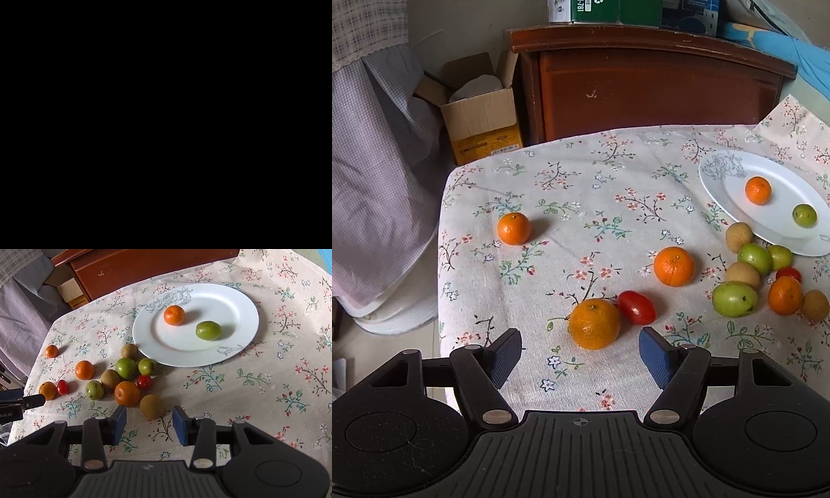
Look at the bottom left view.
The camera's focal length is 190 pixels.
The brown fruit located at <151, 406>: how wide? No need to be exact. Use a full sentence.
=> Side to side, the width of the brown fruit located at <151, 406> is about 0.03m.
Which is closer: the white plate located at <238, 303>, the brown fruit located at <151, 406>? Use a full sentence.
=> Of the white plate located at <238, 303> and the brown fruit located at <151, 406>, the lower depth value goes to the brown fruit.
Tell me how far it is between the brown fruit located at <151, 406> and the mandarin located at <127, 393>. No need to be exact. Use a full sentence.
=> The distance from the brown fruit located at <151, 406> to the mandarin located at <127, 393> is 0.03m.
